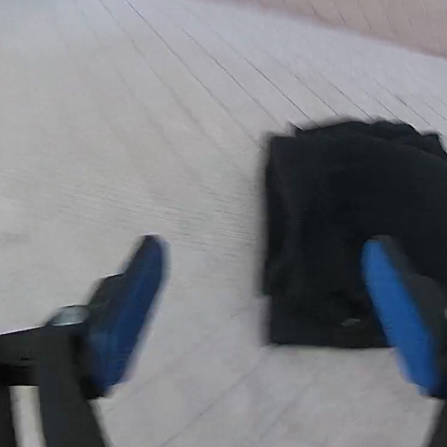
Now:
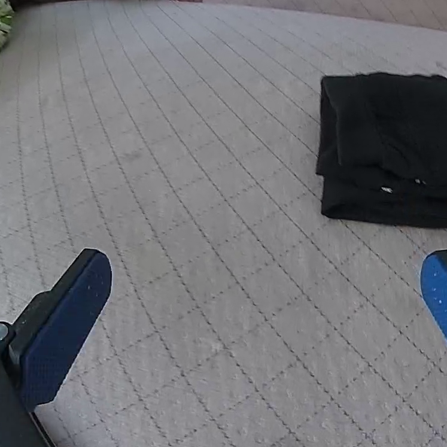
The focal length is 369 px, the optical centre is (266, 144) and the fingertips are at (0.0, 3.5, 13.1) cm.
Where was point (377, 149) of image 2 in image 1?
[342, 271]
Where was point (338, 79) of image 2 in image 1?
[290, 142]
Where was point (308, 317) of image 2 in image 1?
out of view
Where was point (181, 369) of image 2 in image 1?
out of view
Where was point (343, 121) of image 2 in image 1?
[298, 220]
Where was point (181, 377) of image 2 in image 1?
out of view
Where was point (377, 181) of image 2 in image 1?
[341, 314]
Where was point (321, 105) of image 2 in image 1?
[265, 171]
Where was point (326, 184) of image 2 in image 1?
[272, 307]
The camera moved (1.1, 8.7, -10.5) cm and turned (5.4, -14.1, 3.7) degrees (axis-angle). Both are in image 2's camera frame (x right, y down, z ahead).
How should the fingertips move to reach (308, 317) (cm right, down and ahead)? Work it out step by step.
In image 1: out of view, so can't triangulate
Estimated depth ≈ 22.9 cm
Right of the camera ≈ 2.8 cm
Down from the camera ≈ 11.7 cm
From the fingertips = (right, down, depth) - fingertips = (2.8, 11.7, 22.9) - (0.0, 3.5, 13.1) = (2.8, 8.2, 9.8) cm
Would closing now pinch that exact spot? no
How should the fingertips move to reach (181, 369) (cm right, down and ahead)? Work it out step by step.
In image 1: out of view, so can't triangulate
Estimated depth ≈ 19.7 cm
Right of the camera ≈ -5.4 cm
Down from the camera ≈ 14.2 cm
From the fingertips = (right, down, depth) - fingertips = (-5.4, 14.2, 19.7) - (0.0, 3.5, 13.1) = (-5.4, 10.7, 6.6) cm
Would closing now pinch that exact spot? no
